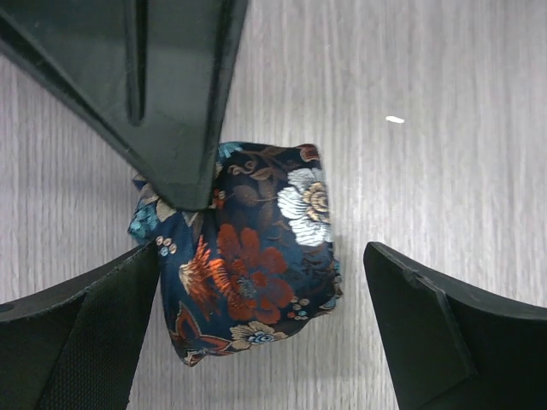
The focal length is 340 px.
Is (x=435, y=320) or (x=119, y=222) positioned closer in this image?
(x=435, y=320)

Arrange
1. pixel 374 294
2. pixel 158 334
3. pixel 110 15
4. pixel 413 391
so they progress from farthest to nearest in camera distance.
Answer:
1. pixel 158 334
2. pixel 374 294
3. pixel 413 391
4. pixel 110 15

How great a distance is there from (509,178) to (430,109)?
5.8 cm

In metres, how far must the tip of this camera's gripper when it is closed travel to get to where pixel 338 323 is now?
0.06

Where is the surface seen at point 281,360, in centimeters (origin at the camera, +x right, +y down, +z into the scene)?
(0.4, 7.7, 16.7)

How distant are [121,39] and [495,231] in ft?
0.63

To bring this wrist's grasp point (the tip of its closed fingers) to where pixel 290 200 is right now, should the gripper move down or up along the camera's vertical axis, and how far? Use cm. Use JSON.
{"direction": "up", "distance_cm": 2.0}

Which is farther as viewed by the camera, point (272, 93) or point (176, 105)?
point (272, 93)

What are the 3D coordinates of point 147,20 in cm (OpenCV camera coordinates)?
(-3.0, -4.4, 7.8)

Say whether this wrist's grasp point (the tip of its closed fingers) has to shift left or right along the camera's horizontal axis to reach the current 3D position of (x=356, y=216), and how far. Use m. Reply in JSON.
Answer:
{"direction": "right", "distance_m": 0.046}

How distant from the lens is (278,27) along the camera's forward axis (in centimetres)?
17.3

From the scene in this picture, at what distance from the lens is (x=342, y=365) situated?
170 mm

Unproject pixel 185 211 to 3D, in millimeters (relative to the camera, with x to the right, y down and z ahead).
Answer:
(-30, 2, 113)

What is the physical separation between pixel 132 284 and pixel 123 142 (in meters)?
0.05

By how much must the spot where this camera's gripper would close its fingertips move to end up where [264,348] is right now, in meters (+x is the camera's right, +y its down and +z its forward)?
(-0.002, 0.052, 0.017)

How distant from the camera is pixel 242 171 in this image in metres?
0.11

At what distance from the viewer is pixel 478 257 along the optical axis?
0.18 m

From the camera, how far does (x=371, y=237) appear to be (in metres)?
0.17

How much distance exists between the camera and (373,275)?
140 millimetres

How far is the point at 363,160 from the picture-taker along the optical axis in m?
0.17

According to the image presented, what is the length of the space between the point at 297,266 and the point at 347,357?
9.4 cm

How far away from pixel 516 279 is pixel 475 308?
137 millimetres

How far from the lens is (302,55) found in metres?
0.17

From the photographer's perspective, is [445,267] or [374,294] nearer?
[374,294]

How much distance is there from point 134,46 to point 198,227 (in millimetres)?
56

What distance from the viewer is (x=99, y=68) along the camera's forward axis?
8.3 centimetres

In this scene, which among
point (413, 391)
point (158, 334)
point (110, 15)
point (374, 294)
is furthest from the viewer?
point (158, 334)
